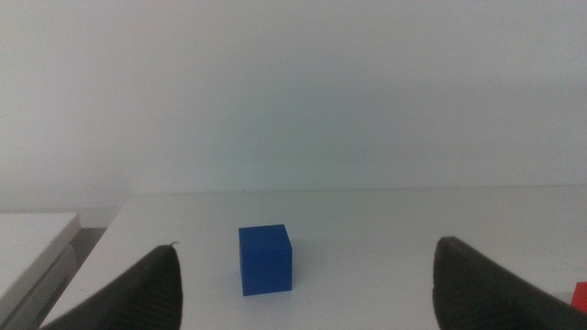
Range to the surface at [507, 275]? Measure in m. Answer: 0.093 metres.
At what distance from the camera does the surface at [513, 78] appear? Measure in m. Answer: 0.607 metres.
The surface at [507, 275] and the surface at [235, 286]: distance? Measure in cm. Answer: 37.8 centimetres.
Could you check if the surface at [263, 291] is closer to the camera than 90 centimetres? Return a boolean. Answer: True
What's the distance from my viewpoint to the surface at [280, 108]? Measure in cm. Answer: 60.5 centimetres.
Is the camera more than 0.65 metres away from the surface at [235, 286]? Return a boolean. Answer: False
